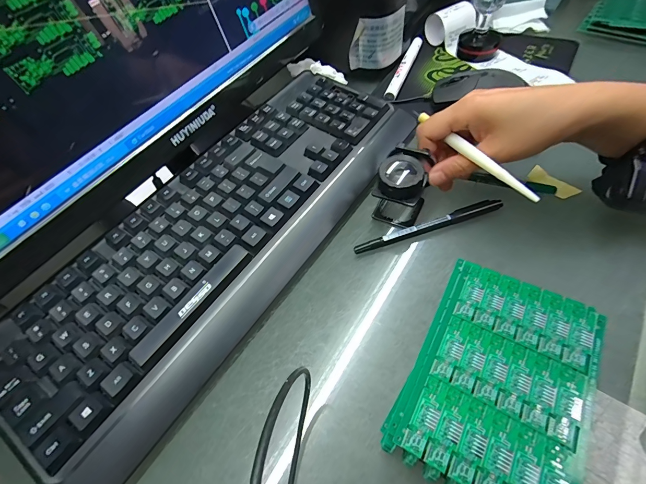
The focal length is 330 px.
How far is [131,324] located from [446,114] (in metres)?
0.299

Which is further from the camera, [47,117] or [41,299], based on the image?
[47,117]

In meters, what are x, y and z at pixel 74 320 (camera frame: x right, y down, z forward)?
(-0.188, 0.059, 0.248)

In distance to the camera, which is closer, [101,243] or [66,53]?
[66,53]

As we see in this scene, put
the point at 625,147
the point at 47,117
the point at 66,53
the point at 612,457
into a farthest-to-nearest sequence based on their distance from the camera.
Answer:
the point at 47,117
the point at 625,147
the point at 66,53
the point at 612,457

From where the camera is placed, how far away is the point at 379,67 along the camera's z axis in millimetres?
452

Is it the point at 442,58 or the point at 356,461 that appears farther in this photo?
the point at 442,58

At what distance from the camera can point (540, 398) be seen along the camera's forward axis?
18.6 cm

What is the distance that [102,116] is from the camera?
1.617ft

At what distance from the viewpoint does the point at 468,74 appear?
37.9 cm

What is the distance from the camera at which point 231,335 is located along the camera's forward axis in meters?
0.261

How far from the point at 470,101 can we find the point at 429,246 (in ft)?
0.402

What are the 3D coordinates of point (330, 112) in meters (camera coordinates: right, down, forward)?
(0.009, -0.146, 0.368)

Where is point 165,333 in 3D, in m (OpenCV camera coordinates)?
(-0.116, 0.067, 0.242)

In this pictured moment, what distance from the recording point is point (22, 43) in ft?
0.681

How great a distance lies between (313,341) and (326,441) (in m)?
0.069

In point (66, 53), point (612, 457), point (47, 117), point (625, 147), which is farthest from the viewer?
point (47, 117)

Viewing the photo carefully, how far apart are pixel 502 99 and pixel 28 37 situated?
33.0cm

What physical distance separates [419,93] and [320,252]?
268 millimetres

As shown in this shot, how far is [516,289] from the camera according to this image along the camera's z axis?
0.737ft

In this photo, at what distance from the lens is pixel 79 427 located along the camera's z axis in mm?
210

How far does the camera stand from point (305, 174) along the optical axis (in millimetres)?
324

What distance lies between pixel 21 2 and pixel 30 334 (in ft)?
0.730
